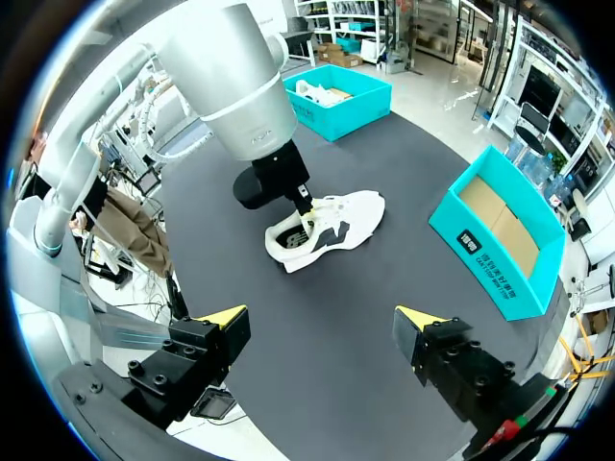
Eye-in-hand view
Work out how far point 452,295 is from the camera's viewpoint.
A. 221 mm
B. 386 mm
B
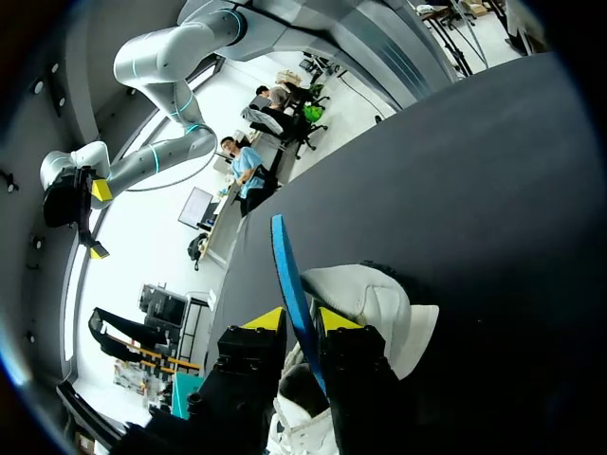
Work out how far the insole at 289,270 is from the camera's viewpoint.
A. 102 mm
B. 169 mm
A
